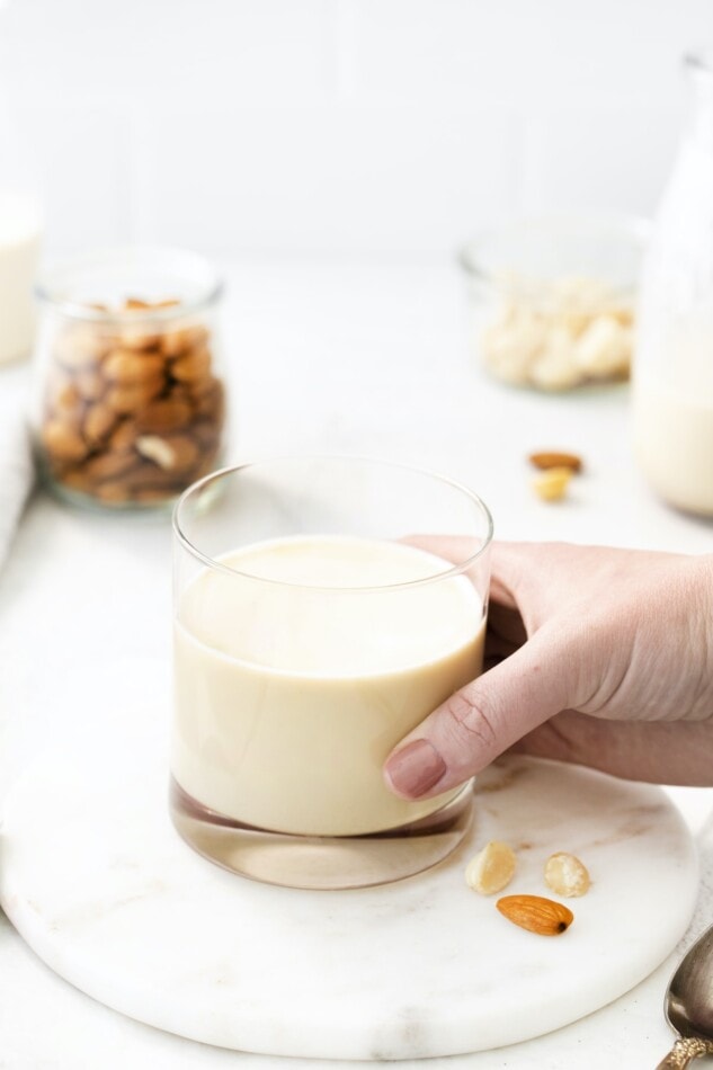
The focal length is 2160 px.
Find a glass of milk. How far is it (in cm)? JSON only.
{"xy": [320, 663], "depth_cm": 55.9}
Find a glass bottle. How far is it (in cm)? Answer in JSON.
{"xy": [679, 318], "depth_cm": 80.4}
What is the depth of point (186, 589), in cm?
58.5
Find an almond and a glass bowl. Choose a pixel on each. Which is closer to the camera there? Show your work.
Almond: at (536, 914), depth ≈ 57.2 cm
Glass bowl: at (554, 300), depth ≈ 89.4 cm
Compare the depths: 57.2 < 89.4
Closer to the camera: almond
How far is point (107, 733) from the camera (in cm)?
64.4
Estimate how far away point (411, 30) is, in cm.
101.6
